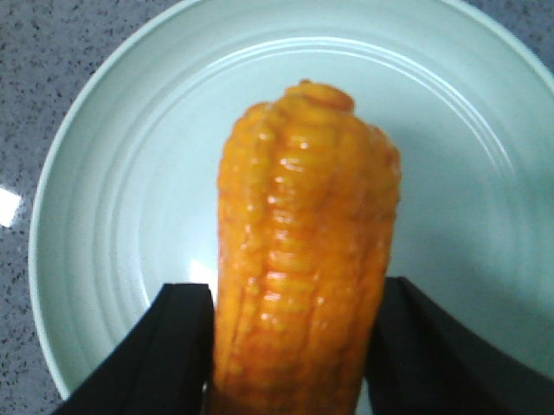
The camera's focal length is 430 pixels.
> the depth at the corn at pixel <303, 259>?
Somewhere near 8.2 cm.
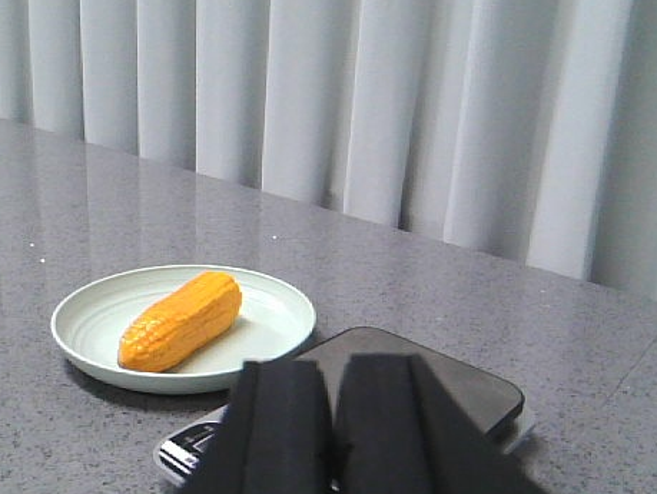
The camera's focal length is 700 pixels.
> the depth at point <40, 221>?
Somewhere near 80.7 cm.
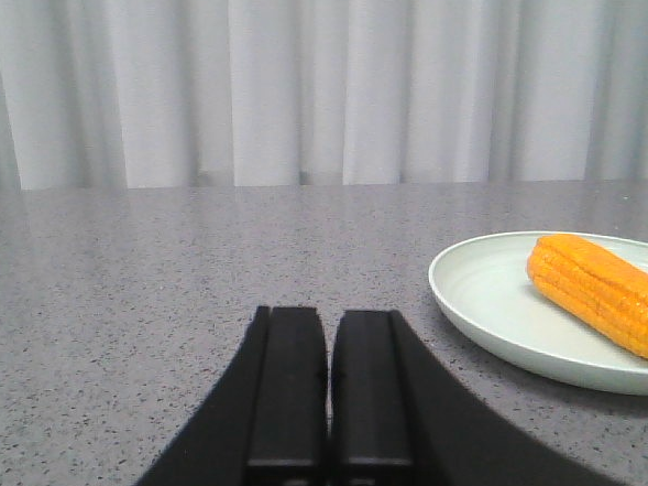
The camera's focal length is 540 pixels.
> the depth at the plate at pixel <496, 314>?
Somewhere near 35.0 cm.
